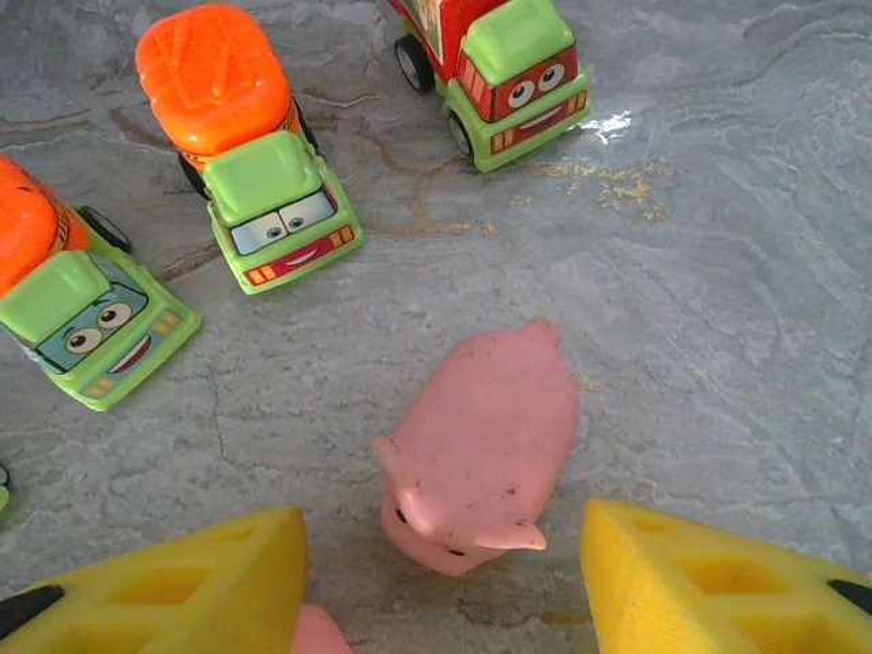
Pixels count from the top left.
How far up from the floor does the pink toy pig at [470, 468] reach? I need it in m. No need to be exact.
I'd say 0.03 m.

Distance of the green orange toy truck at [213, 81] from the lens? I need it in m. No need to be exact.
Approximately 0.10 m.

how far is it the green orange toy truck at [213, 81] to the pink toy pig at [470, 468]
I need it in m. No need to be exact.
Approximately 0.08 m.

